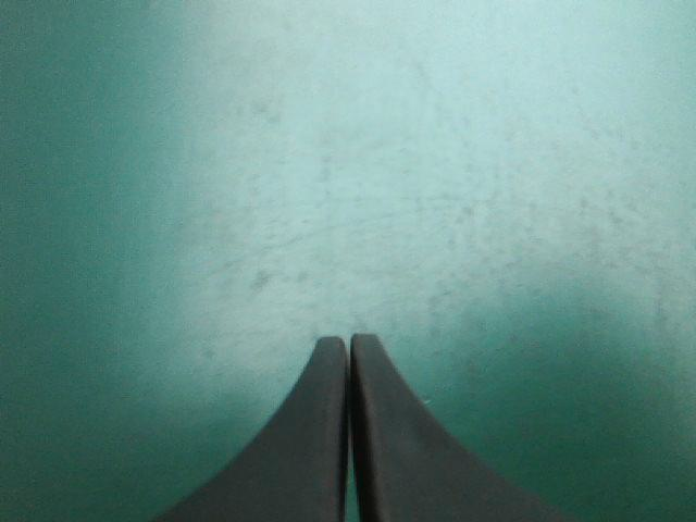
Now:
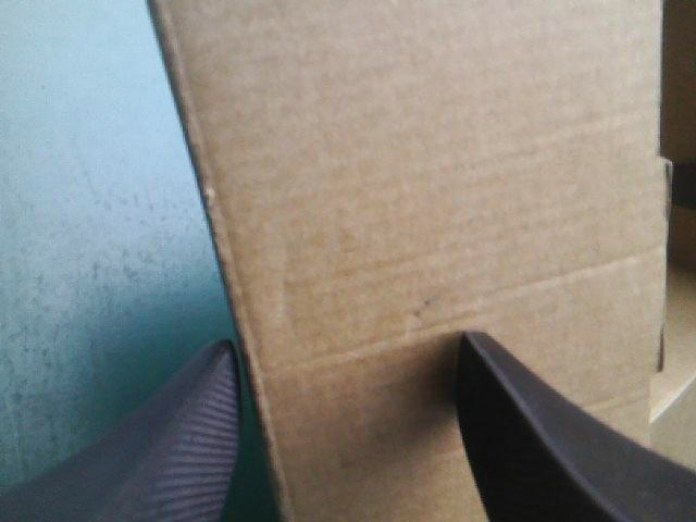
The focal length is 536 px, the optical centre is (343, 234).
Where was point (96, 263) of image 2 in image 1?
[586, 206]
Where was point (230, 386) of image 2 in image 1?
on the gripper
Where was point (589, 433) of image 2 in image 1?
on the gripper
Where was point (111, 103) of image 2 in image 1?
[593, 35]
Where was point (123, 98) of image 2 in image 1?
[604, 31]
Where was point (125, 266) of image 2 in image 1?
[612, 217]
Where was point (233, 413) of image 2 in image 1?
on the gripper
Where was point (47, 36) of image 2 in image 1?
out of view
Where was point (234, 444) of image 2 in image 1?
on the gripper
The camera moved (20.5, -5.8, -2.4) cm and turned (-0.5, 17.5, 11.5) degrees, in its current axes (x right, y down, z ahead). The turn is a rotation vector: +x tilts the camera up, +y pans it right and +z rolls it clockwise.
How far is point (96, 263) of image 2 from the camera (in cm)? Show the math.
In image 1: (586, 206)
Lens distortion: small
Corrected for the turn = (586, 206) rotated by (0.5, -17.5, -11.5) degrees = (399, 175)
Shift in x = 399 − 96 = 303 px
Pixels from centre = 399 − 343 = 56 px
Depth = (focal length × move right − pixels from centre × move ahead) ÷ shift = (536 × 20.5 − 56 × (-2.4)) ÷ 303 = (10988 − (-134.4)) ÷ 303 = 11122.4 ÷ 303 = 36.7 cm
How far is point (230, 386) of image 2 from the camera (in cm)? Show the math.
In image 1: it moves with the camera, so can't triangulate
Estimated depth ≈ 10.6 cm
